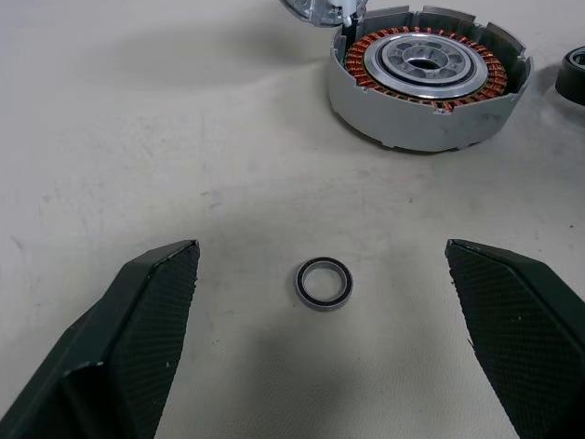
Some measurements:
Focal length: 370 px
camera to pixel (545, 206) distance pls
6.1 in
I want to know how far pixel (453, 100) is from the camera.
6.3 in
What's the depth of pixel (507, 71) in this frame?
7.1 in
